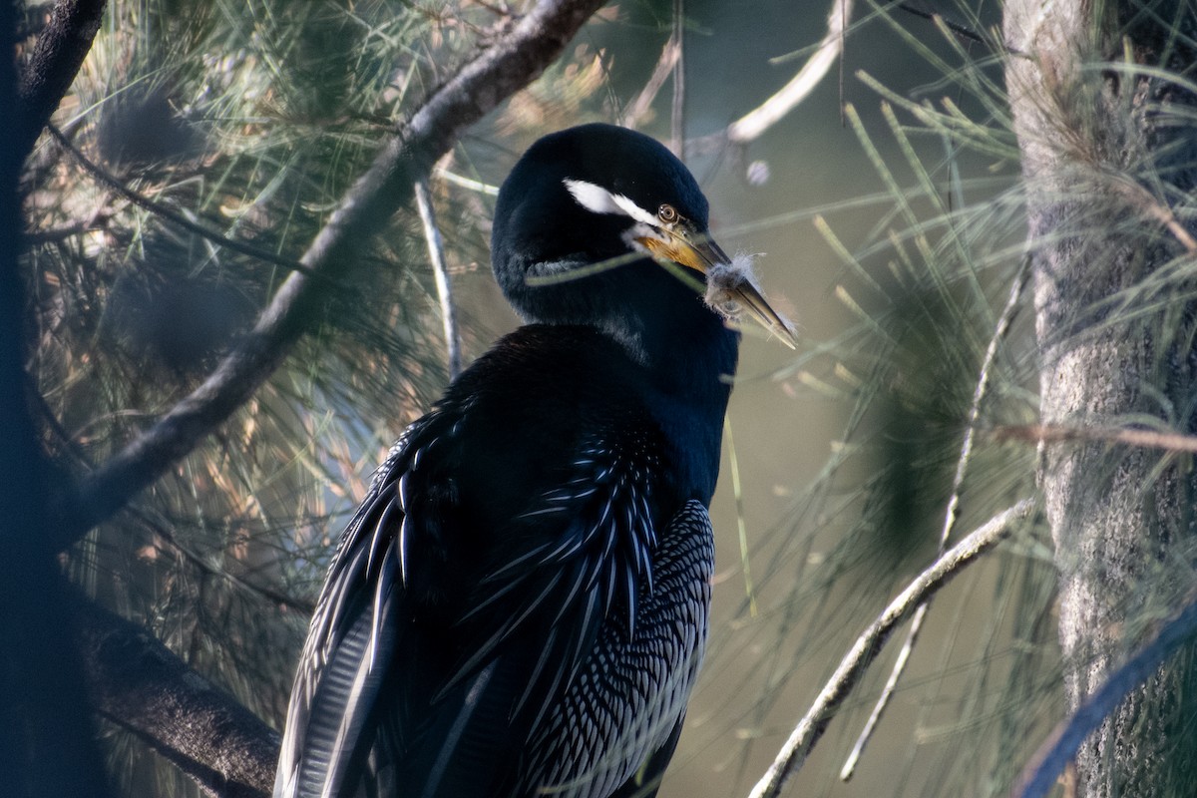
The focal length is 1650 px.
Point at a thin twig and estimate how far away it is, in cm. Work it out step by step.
Pixel: (947, 511)
Opposite edges: (846, 780), (1025, 256)
Size in pixels = √((1025 - 846)² + (780 - 256)²) = 554 px
Physical size ≈ 22.0 cm
Depth = focal length × physical size / size in pixels = 1650 × 22.0 / 554 = 65.5 cm
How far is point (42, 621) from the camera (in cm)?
57.6
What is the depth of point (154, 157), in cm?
86.9
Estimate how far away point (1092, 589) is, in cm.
68.7
